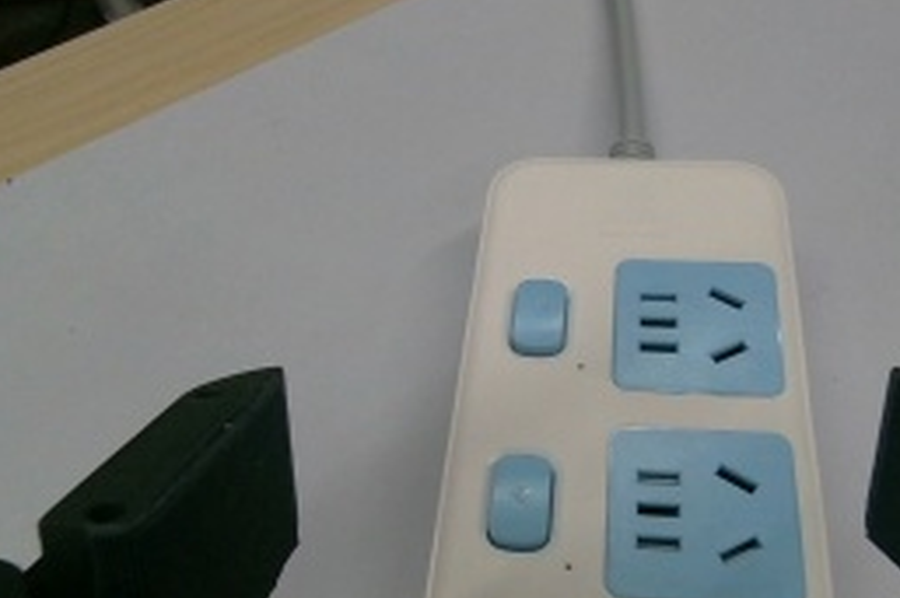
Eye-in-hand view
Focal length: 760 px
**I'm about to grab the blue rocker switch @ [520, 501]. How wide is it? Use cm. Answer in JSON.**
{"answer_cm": 1.1}

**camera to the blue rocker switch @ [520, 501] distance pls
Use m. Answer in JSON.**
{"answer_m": 0.140}

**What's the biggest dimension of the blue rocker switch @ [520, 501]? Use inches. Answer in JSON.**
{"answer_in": 0.7}

